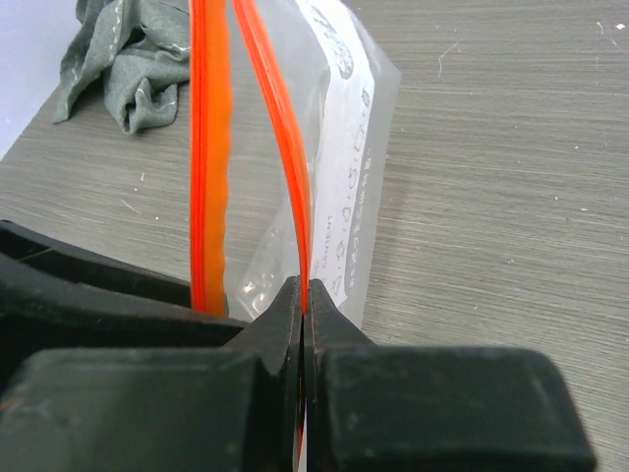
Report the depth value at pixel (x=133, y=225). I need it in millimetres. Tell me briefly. From where the picture was taken, pixel (x=133, y=225) is about 413 mm away.
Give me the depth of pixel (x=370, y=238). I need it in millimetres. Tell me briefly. From where the picture was taken, pixel (x=370, y=238) is about 338 mm away.
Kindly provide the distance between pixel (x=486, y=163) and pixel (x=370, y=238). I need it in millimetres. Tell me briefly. Taking depth into account, pixel (x=486, y=163) and pixel (x=370, y=238) are 128 mm apart.
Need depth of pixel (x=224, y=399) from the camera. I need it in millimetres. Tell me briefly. In this image, the depth of pixel (x=224, y=399) is roughly 33 mm.
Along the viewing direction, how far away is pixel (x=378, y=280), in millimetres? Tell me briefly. The z-distance from the camera to pixel (x=378, y=280) is 324 mm.
